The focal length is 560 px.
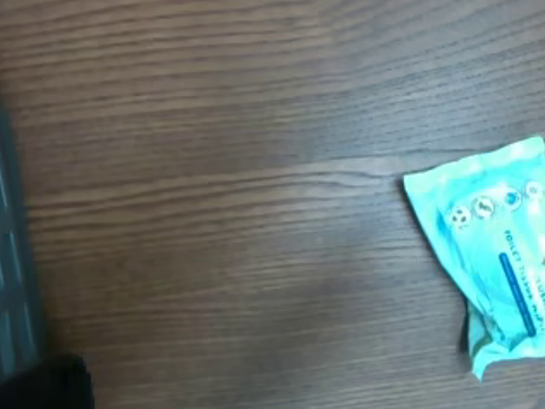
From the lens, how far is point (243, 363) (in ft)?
1.108

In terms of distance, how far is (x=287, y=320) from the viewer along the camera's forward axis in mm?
336

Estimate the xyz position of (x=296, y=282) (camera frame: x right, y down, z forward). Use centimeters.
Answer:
(1.6, 4.6, 33.5)

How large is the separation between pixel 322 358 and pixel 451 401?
8.3 cm

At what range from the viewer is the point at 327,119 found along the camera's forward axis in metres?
0.333

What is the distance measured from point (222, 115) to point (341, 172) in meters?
0.077

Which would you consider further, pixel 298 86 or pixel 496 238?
pixel 298 86

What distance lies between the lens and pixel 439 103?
1.076 feet

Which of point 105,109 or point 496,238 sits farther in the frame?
point 105,109

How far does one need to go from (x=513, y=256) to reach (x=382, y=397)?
115 millimetres

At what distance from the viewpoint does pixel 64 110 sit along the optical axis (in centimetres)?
34.4

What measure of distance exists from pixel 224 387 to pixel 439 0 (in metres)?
0.265

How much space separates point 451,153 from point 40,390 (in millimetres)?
282

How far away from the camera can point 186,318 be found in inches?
13.38

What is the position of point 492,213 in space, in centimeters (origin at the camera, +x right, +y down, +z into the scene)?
(12.6, 0.6, 30.6)

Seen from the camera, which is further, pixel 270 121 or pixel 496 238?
pixel 270 121

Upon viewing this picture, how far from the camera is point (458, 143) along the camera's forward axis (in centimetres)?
32.7

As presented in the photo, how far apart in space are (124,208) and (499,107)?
231mm

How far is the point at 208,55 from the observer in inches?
13.29

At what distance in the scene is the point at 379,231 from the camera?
1.086 feet

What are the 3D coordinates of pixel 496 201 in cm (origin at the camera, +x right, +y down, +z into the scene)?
(12.9, -0.1, 30.5)
